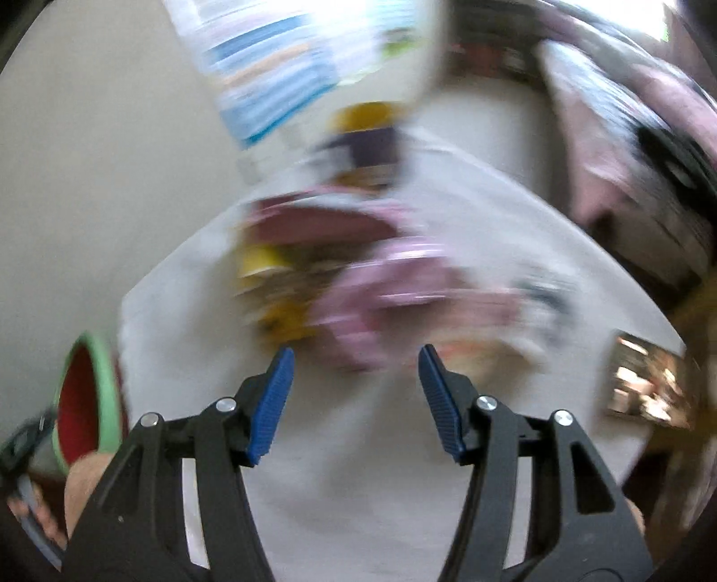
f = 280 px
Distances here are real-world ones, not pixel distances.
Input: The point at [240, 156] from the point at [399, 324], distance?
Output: around 22.7 inches
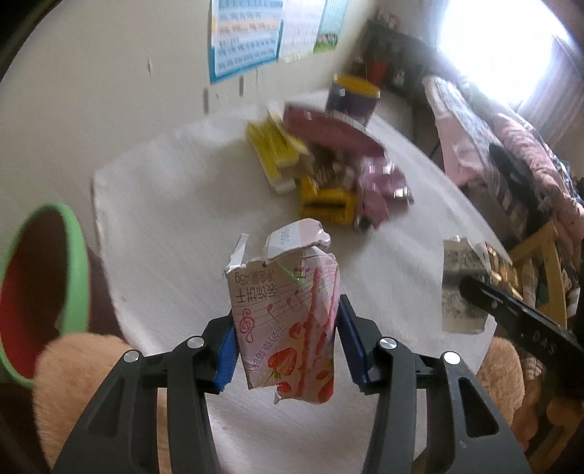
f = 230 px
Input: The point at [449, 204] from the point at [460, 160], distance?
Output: around 9.8 inches
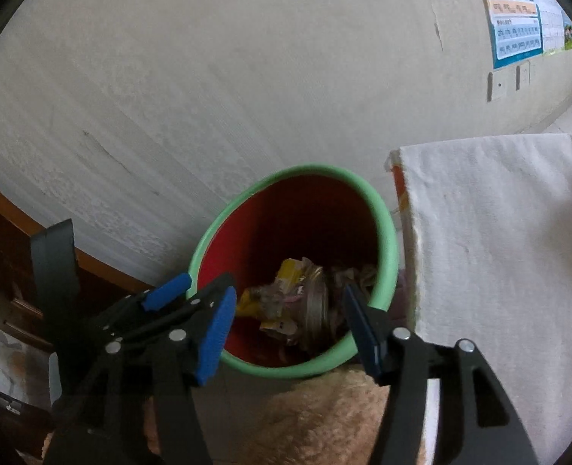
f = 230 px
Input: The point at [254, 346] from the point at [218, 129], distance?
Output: around 12.3 inches
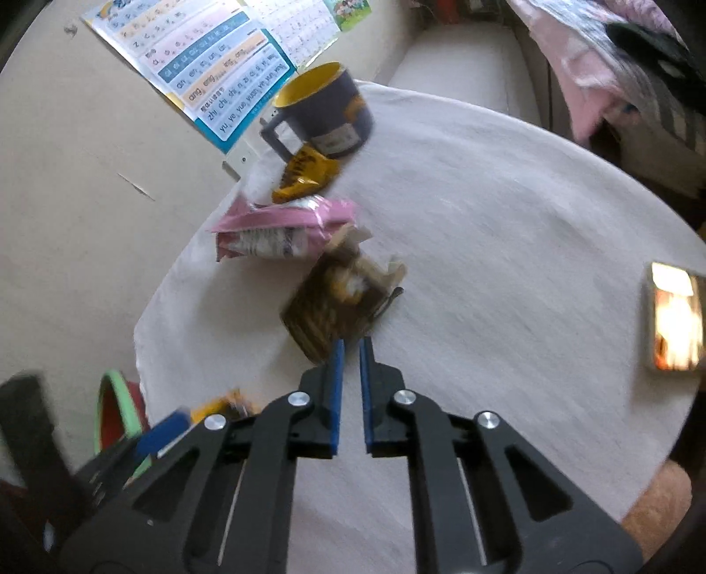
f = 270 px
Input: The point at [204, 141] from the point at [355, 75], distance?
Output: around 29.9 inches
